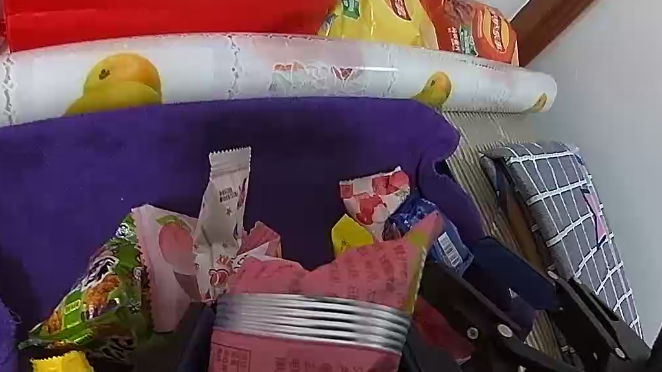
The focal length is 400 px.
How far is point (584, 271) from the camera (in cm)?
34.2
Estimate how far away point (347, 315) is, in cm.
8.9
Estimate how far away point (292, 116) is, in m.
0.24
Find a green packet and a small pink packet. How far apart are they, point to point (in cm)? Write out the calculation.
Green packet: pixel (103, 317), depth ≈ 12.6 cm
Small pink packet: pixel (219, 226), depth ≈ 14.3 cm
Gap in the image plane ≈ 5.2 cm
Depth gap = 14.3 - 12.6 = 1.7 cm
Distance = √(gap in the image plane² + depth gap²) = √(5.2² + 1.7²) = 5.5 cm
